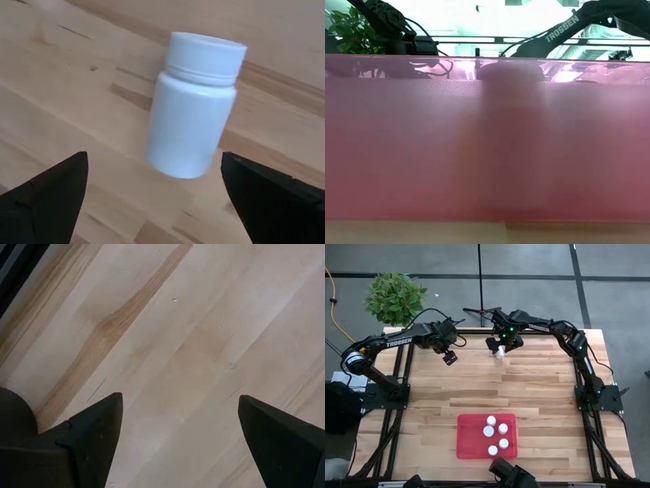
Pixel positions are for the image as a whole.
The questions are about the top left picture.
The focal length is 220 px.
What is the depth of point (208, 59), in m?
0.092
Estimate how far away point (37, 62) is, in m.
0.172
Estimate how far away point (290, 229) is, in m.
0.066
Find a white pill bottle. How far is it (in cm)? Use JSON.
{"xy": [194, 108], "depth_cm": 10.0}
